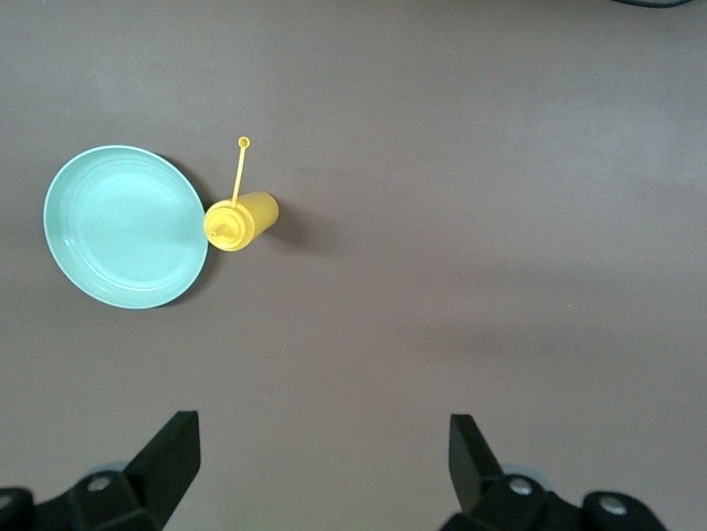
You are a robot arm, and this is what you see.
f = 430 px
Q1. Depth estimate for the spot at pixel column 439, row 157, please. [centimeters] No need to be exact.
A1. 52

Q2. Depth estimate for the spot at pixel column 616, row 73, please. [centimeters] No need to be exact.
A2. 50

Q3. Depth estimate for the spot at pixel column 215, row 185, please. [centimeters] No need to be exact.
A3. 53

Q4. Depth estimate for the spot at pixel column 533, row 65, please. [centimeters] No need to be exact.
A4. 49

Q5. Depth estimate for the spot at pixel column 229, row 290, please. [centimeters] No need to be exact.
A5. 56

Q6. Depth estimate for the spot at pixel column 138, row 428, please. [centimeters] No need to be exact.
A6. 60

